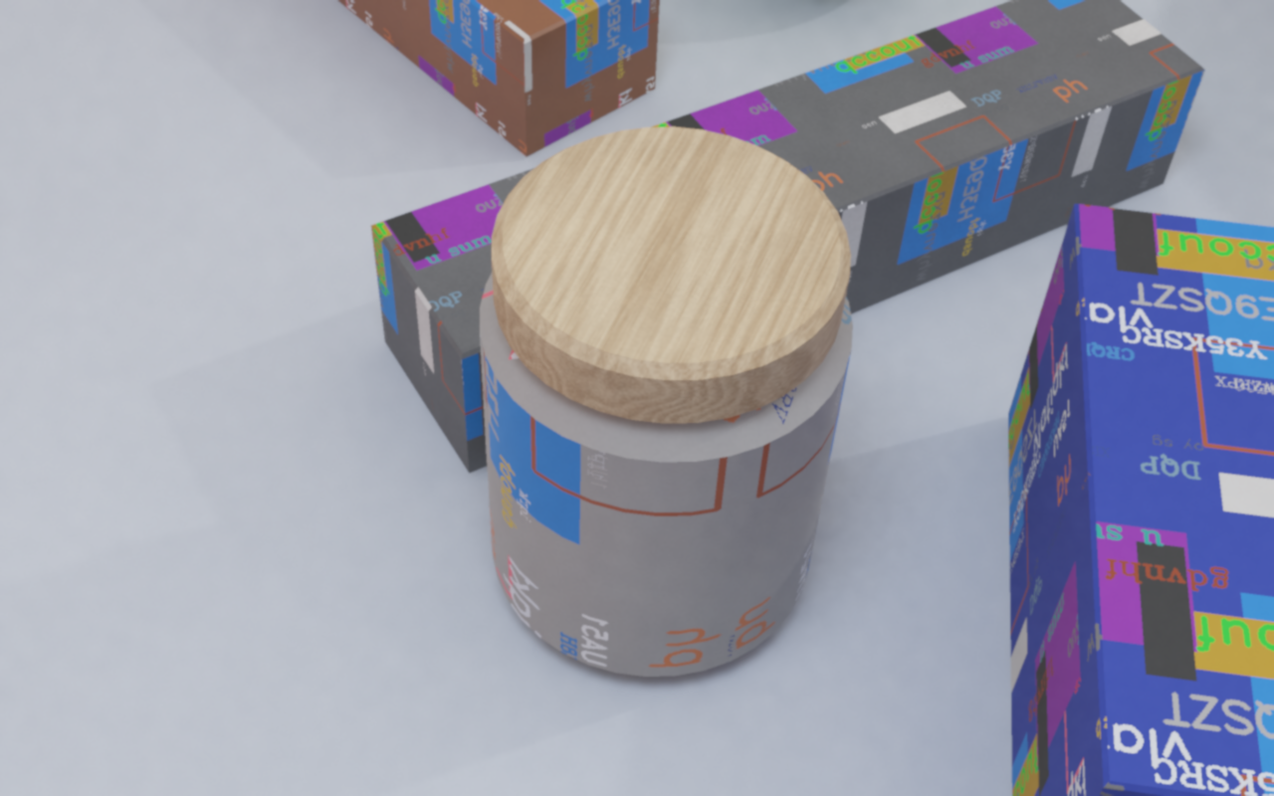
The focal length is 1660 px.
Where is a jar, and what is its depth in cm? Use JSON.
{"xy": [661, 395], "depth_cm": 27.4}
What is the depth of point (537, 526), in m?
0.312
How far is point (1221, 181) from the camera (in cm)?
44.9
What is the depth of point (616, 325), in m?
0.276
